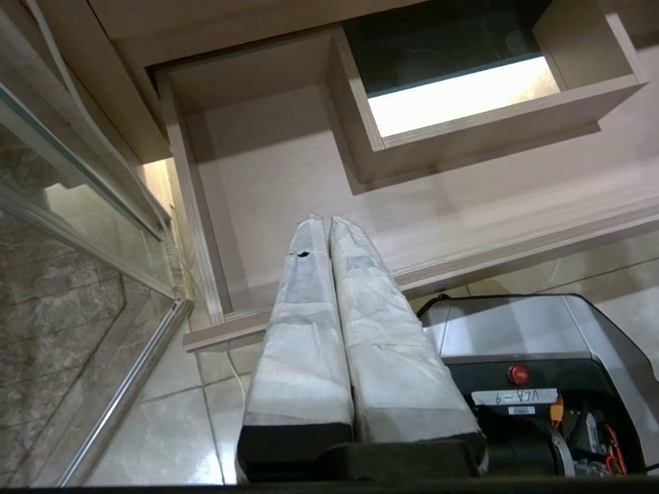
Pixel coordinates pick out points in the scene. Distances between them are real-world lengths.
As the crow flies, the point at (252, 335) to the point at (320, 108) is 0.45 meters.
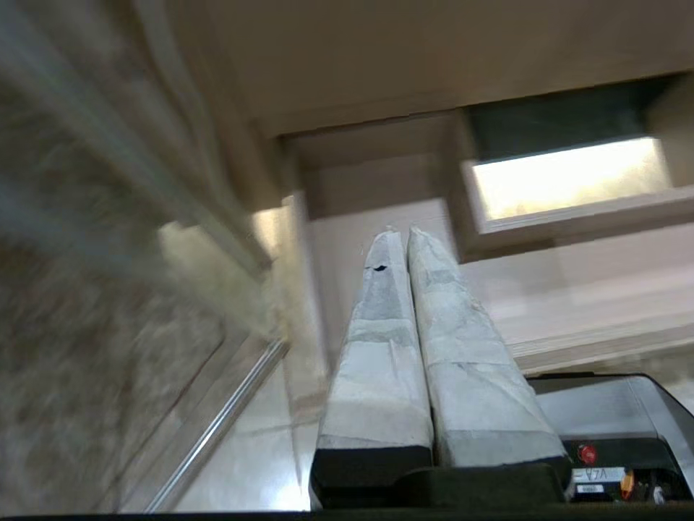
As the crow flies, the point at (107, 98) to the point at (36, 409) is 0.84 meters.
